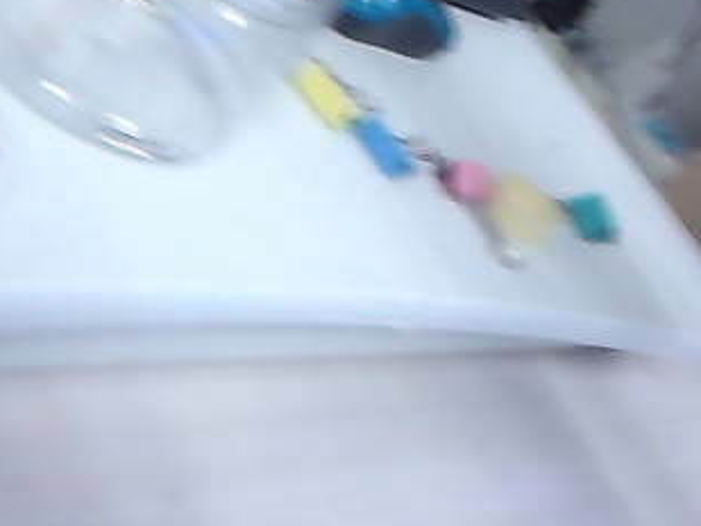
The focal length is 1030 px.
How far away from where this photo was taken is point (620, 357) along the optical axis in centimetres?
57.0

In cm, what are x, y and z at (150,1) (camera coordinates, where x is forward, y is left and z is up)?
(26.1, 5.2, 6.8)

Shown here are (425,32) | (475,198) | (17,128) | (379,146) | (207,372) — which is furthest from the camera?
(425,32)

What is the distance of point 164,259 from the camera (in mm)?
275

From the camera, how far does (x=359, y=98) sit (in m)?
0.42

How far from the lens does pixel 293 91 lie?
386mm

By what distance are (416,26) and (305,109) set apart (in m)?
0.11

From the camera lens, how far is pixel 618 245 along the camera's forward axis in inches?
19.92

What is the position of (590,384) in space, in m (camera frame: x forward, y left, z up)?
(0.526, -0.120, -0.060)

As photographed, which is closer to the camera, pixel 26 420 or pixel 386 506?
pixel 26 420

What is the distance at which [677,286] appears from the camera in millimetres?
524

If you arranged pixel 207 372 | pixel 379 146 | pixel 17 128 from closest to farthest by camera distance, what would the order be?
pixel 17 128 → pixel 207 372 → pixel 379 146

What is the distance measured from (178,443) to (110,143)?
0.09 metres

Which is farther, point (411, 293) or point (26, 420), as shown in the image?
point (411, 293)

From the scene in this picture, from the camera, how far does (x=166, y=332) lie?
0.945 ft

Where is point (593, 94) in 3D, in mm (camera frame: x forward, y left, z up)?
(771, -183, 128)

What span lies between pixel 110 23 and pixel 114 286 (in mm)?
72

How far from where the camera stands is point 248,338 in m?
0.32

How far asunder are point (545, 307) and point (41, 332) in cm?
21.8

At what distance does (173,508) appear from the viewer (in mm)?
302

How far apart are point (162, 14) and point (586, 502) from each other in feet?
0.96

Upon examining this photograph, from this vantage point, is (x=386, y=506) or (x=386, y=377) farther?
(x=386, y=377)

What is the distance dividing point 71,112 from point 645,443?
35.3 centimetres
